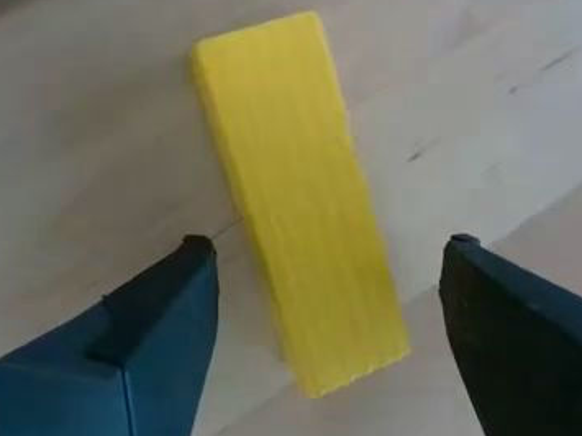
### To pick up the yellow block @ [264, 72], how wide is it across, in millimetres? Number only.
24

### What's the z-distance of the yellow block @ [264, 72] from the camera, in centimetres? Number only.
9.8

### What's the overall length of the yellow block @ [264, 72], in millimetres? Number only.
71

